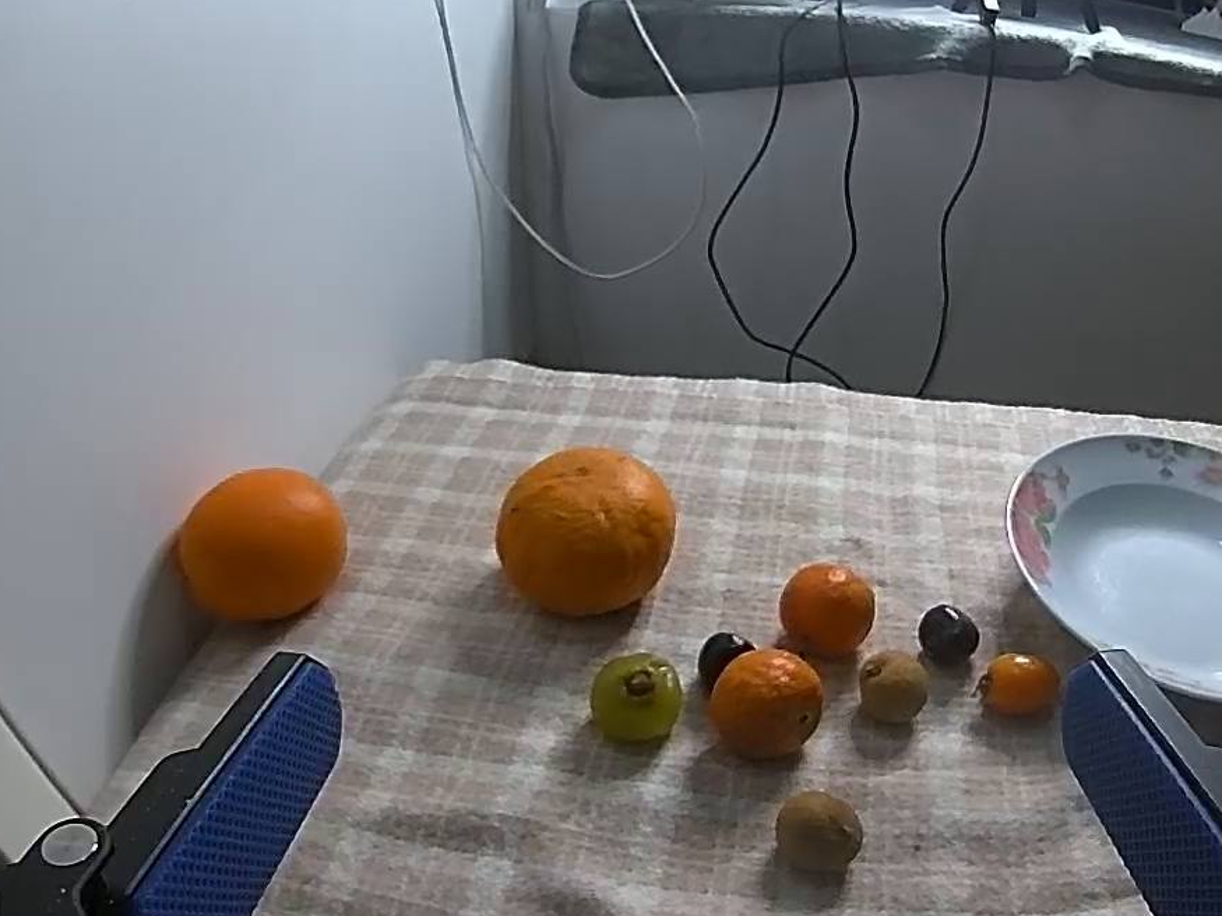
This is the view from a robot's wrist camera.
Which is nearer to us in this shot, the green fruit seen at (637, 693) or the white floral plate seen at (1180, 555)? the green fruit
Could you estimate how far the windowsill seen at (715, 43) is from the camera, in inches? 26 in
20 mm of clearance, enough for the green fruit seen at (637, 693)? no
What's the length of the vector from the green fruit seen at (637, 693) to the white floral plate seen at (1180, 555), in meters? 0.26 m
